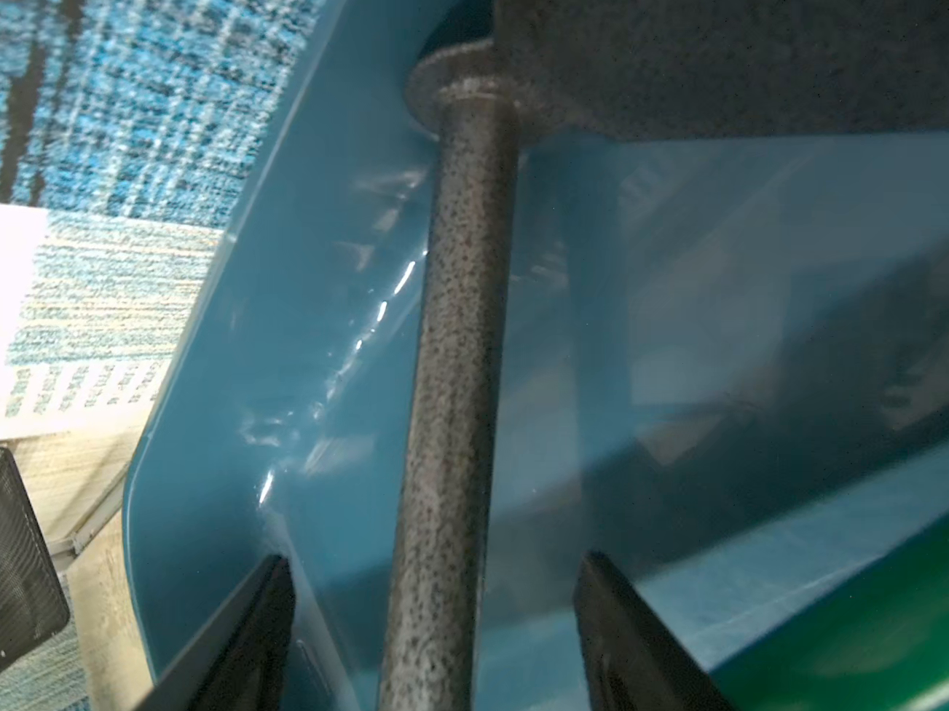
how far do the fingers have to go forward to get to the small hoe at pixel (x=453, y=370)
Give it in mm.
35
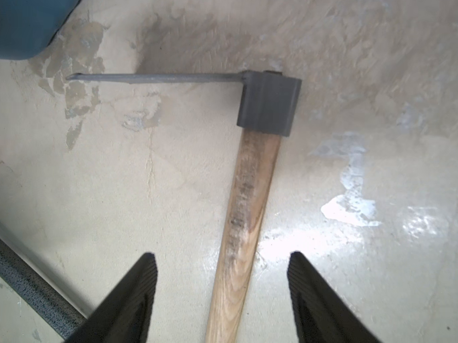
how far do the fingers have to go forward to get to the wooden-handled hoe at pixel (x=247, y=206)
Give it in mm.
49
